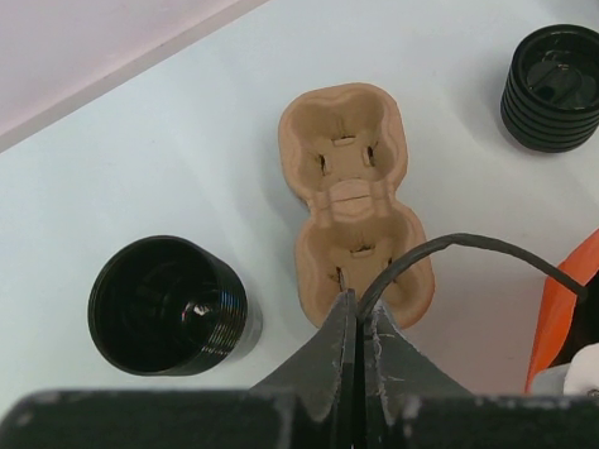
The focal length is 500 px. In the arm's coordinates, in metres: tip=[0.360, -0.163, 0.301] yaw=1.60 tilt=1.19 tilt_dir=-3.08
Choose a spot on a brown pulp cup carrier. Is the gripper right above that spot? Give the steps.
Brown pulp cup carrier: pixel (343, 141)
Spot straight below the gripper: (394, 365)
Offset right in the picture ≈ -0.042 m
Offset up in the picture ≈ 0.200 m
Picture right, in the arm's axes = (cos(yaw), sin(yaw)) = (cos(1.60), sin(1.60)) = (-0.029, 1.000)
Picture up, in the arm's axes = (-sin(yaw), cos(yaw)) = (-1.000, -0.029)
Move = offset right · picture right + offset up · picture up = -0.042 · (-0.029, 1.000) + 0.200 · (-1.000, -0.029) = (-0.199, -0.048) m
Target = tip + move = (0.360, -0.163) + (-0.199, -0.048) = (0.161, -0.211) m
Distance to move = √((-0.199)² + (-0.048)²) = 0.205 m
Lined up (within 0.02 m)? 0.205 ≥ 0.02, so no
